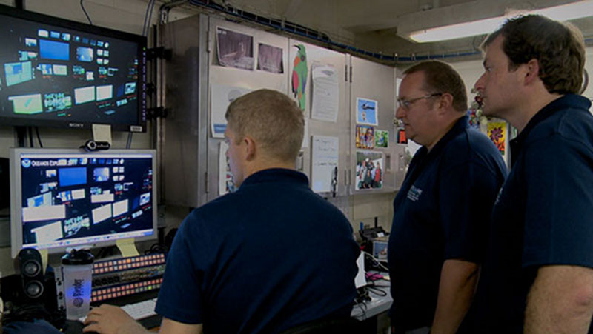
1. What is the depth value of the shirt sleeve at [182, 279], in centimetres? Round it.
Approximately 143 centimetres.
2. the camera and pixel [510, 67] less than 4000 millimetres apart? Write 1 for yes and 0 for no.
1
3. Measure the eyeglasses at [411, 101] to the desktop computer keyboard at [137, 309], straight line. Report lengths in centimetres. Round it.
Best guess: 111 centimetres.
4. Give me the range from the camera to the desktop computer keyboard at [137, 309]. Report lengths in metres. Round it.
The depth is 2.02 metres.
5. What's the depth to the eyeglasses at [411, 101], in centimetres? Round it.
Somewhere near 194 centimetres.
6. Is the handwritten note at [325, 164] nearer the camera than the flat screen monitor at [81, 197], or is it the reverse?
The flat screen monitor is closer.
